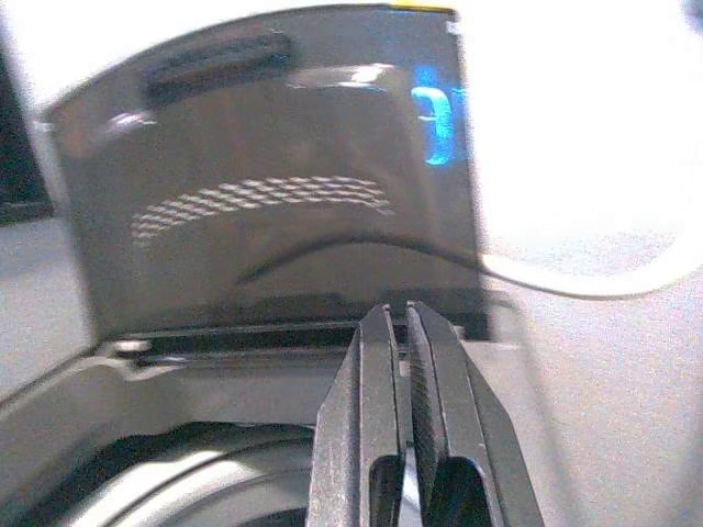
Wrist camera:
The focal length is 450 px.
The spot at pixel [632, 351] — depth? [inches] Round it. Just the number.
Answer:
20
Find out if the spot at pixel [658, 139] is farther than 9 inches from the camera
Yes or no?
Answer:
yes
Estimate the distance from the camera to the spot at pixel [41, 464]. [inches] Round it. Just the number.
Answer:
15
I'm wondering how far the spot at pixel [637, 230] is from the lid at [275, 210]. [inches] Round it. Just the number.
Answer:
17
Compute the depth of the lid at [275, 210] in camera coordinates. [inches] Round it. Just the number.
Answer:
19
